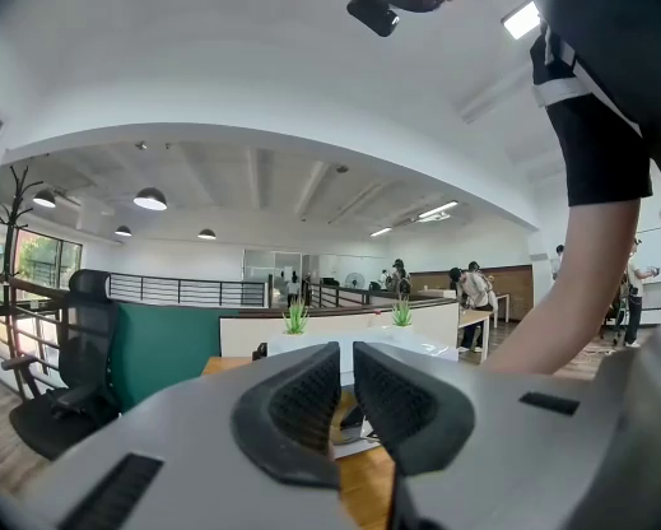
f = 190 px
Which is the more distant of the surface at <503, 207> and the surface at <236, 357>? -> the surface at <503, 207>
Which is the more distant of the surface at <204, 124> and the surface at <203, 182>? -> the surface at <203, 182>
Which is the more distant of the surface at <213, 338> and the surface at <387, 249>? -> the surface at <387, 249>
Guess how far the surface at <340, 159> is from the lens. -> 4.3 feet
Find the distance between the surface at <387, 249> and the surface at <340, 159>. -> 12.9 feet
